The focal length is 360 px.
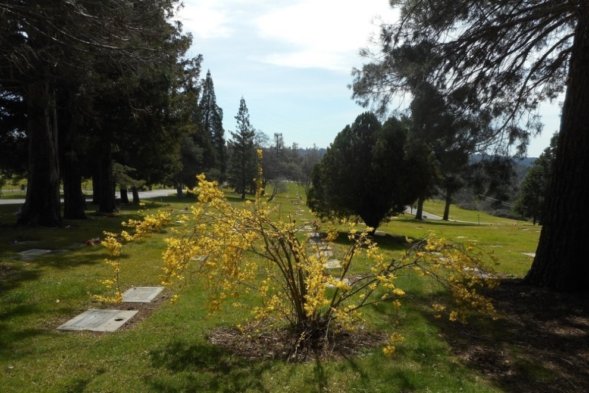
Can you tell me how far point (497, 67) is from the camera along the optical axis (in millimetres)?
6863

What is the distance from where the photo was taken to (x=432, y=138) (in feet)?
23.5

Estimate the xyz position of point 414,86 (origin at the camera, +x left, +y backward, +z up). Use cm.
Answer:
(-234, -699, 213)

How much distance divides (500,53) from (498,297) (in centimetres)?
447

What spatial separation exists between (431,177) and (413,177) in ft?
2.10

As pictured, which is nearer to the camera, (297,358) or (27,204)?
(297,358)

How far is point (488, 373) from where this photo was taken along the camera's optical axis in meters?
3.29

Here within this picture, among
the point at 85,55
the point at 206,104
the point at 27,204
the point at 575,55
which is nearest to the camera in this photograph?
the point at 575,55

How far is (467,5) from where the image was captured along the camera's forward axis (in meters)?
6.17

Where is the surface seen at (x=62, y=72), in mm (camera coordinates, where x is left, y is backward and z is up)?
(4574, -7102, 2448)

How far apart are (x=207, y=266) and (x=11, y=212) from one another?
1597 cm

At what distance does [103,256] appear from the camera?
25.3ft

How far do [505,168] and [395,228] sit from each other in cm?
1183

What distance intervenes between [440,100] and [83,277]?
23.5ft

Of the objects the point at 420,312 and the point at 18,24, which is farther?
the point at 18,24

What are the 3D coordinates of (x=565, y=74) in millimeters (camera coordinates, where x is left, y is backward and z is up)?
(-5302, -7039, 2380)

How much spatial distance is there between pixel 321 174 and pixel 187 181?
22.1 m

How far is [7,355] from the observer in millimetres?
3361

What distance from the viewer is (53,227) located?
33.6 ft

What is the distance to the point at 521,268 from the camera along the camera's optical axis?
7.58m

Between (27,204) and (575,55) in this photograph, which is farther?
(27,204)

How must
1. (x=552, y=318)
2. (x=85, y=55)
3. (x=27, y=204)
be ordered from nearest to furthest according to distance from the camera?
1. (x=552, y=318)
2. (x=85, y=55)
3. (x=27, y=204)

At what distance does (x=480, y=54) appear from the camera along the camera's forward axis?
22.1 feet
